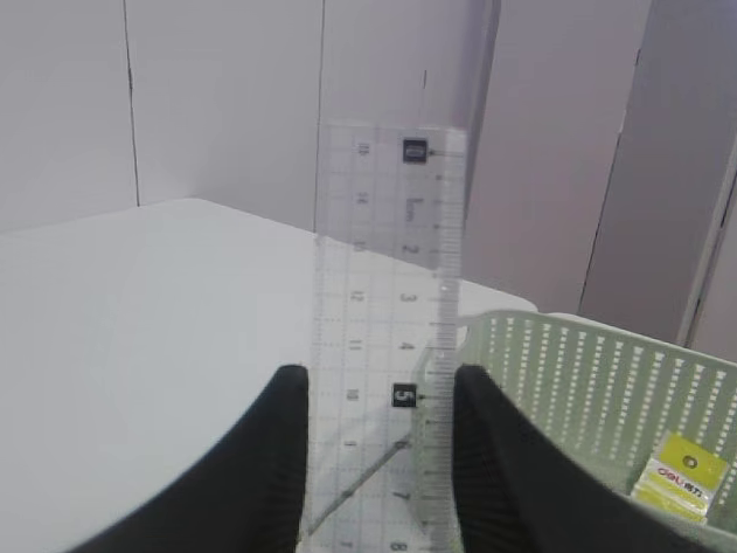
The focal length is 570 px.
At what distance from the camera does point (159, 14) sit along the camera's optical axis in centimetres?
78.5

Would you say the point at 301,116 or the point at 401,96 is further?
the point at 401,96

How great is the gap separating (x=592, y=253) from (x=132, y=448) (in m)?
1.587

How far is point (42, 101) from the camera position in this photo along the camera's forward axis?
2.314ft

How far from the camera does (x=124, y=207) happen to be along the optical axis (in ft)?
2.768

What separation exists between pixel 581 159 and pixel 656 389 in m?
1.396

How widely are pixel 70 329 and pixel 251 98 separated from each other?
57.7 cm

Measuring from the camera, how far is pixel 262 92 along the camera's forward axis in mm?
980

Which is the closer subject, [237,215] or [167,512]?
[167,512]

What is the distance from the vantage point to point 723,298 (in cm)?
149.4

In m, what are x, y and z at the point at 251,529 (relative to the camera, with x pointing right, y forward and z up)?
(-0.014, 0.070, -0.030)

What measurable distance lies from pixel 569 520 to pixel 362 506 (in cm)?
5.7

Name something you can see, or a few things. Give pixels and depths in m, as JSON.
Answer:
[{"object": "ruler", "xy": [387, 347], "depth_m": 0.117}]

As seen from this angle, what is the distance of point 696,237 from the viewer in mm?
1500

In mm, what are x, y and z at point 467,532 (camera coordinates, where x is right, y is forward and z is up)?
(18, 107, -47)

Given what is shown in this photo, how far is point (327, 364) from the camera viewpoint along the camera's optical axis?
0.384ft

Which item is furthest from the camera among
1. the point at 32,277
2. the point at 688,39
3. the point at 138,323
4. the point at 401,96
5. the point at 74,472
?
the point at 688,39

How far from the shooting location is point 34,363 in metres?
0.455
